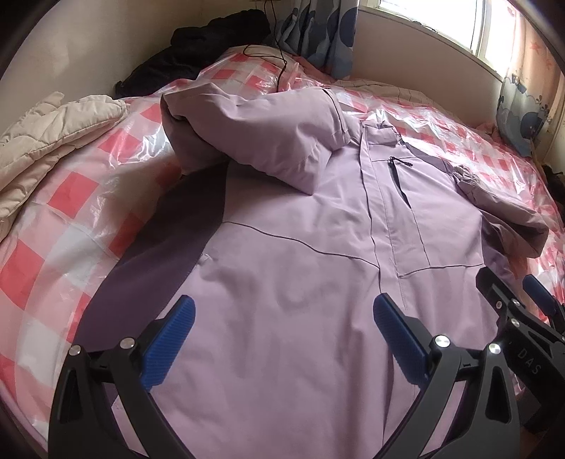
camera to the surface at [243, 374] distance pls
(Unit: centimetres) Approximately 15.7 centimetres
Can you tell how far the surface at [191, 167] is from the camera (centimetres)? Approximately 29.5 centimetres
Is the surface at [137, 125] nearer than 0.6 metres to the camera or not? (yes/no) Yes
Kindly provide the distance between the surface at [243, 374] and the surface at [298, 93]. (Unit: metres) Approximately 0.367 metres
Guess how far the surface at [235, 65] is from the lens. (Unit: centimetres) Approximately 49.7 centimetres
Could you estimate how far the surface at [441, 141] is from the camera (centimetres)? Approximately 49.6 centimetres
